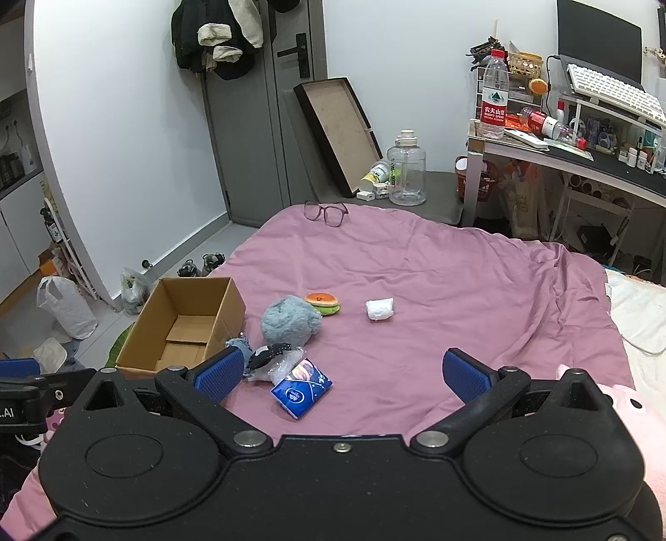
Straight-line distance, the fluffy blue-grey plush at (289, 318) to the white wad at (380, 309)? A rough figure will do. Use a full sentence.
The distance from the fluffy blue-grey plush at (289, 318) to the white wad at (380, 309) is 6 inches.
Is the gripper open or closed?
The gripper is open.
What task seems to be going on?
Tidying small items on a bed
whether the pink bedspread at (437, 283) is farther from the viewer than the blue tissue pack at (302, 387)
(Y/N)
Y
Which of the cluttered desk at (583, 150) or the burger toy at (323, 303) is the shorter distance from the camera? Use a full sentence.
Of the two, the cluttered desk at (583, 150) and the burger toy at (323, 303), the one nearest the camera is the burger toy.
Could you estimate how far the white wad at (380, 309) is from the camera? A rough figure will do. Use a full sentence.
Seen from the camera, the white wad at (380, 309) lies at a depth of 20 inches.
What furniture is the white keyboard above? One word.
Desk
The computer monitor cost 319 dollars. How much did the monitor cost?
319 dollars
